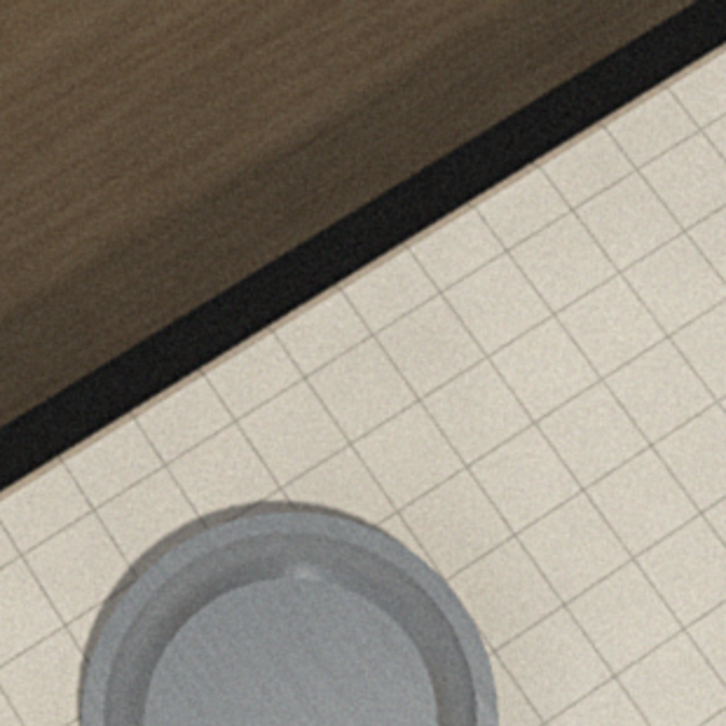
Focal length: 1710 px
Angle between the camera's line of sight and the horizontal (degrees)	71
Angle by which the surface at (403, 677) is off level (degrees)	0
